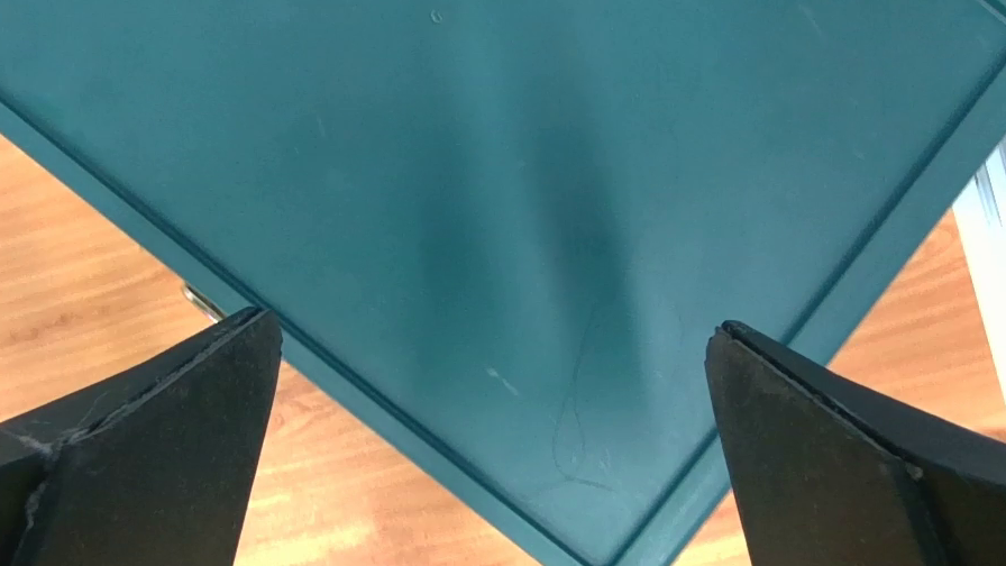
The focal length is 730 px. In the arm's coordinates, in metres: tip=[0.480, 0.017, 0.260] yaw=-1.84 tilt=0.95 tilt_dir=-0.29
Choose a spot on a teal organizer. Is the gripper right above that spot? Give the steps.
Teal organizer: pixel (522, 105)
Where the gripper would land: (493, 316)
Error right in the image ≈ 0.010 m
Error up in the image ≈ 0.067 m
Image right, in the arm's axes = (cos(yaw), sin(yaw)) = (cos(-1.84), sin(-1.84)) = (-0.266, -0.964)
Image up, in the arm's axes = (-sin(yaw), cos(yaw)) = (0.964, -0.266)
Move = error right × image right + error up × image up = 0.010 × (-0.266, -0.964) + 0.067 × (0.964, -0.266) = (0.062, -0.027) m
Goal = tip + move = (0.480, 0.017) + (0.062, -0.027) = (0.542, -0.010) m
Distance to move = √(0.062² + (-0.027)²) = 0.068 m
Lined up (within 0.02 m)? 0.068 ≥ 0.02, so no
